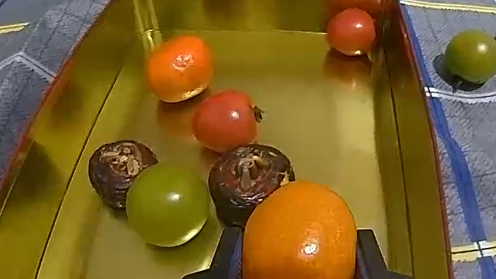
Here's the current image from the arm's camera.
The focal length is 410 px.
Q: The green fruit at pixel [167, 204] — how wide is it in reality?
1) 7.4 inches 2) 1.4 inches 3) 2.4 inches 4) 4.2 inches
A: 2)
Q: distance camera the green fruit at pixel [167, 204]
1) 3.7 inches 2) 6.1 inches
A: 2)
